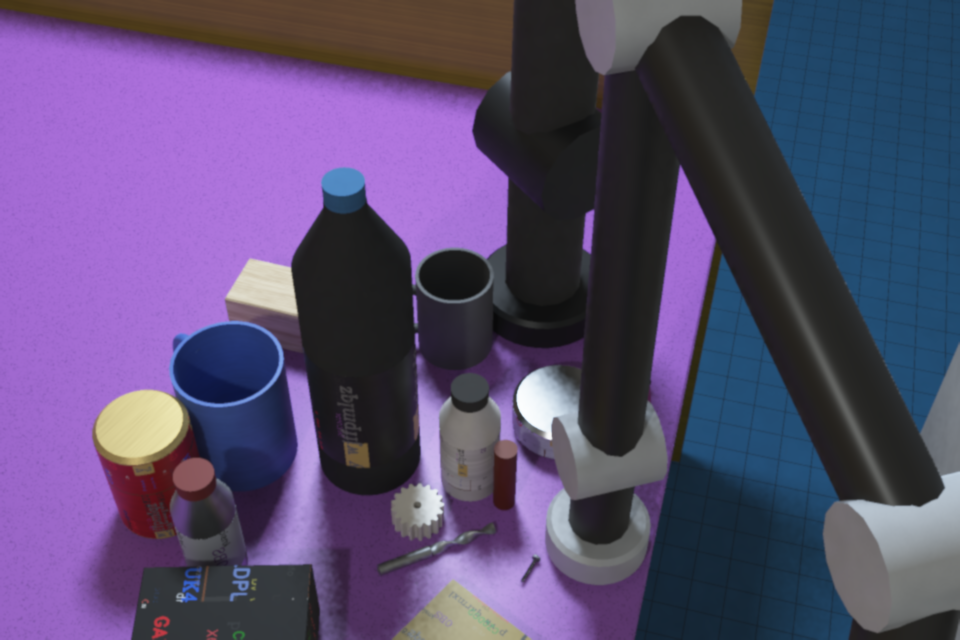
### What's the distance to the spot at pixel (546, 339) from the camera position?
45.4 inches.

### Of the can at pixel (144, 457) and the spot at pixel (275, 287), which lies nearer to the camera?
The can at pixel (144, 457).

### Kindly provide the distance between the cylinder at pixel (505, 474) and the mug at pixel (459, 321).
6.3 inches.

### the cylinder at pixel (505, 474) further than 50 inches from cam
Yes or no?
No.

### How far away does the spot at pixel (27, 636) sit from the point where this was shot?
37.9 inches.

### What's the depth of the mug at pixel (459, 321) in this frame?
43.3 inches.

